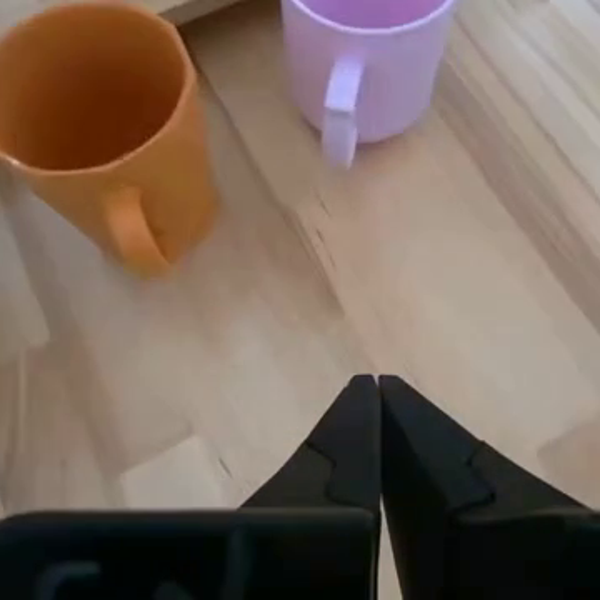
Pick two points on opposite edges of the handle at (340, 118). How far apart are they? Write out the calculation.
True size ~ 4.9 cm
Edges: (337, 165), (346, 57)
Size in the image = sqrt((346 - 337)**2 + (165 - 57)**2) = 108 px
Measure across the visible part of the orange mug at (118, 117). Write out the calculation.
True size ~ 8.3 cm
Edges: (45, 199), (183, 45)
Size in the image = sqrt((183 - 45)**2 + (199 - 45)**2) = 207 px
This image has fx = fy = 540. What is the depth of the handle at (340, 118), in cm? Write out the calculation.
Distance from the camera = focal length * true size / size in the image = 540 * 4.9 / 108 = 24.5 cm
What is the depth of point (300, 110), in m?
0.32
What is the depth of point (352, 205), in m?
0.31
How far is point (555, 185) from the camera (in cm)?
31.4
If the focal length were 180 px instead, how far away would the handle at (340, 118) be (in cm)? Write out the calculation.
Distance from the camera = focal length * true size / size in the image = 180 * 4.9 / 108 = 8.2 cm
